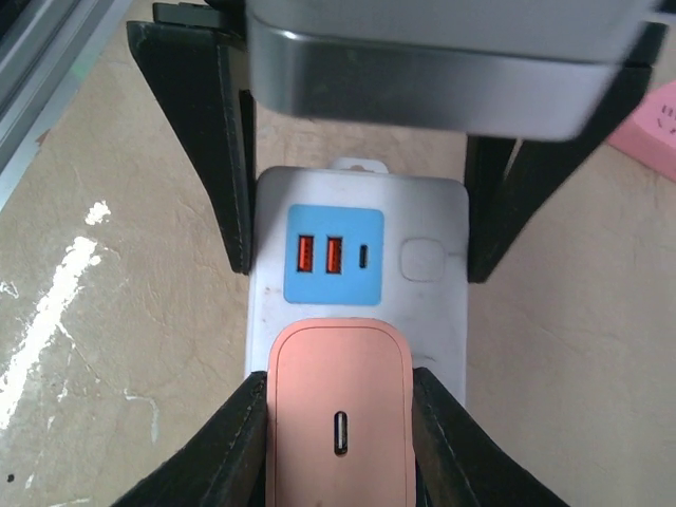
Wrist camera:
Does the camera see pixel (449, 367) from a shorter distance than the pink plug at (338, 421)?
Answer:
Nope.
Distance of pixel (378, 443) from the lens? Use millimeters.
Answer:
75 mm.
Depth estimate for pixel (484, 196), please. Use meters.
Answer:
0.149 m.
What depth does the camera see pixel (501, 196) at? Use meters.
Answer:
0.131 m.
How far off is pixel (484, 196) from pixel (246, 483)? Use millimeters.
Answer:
120 mm.
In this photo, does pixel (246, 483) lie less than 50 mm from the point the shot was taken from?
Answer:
Nope.
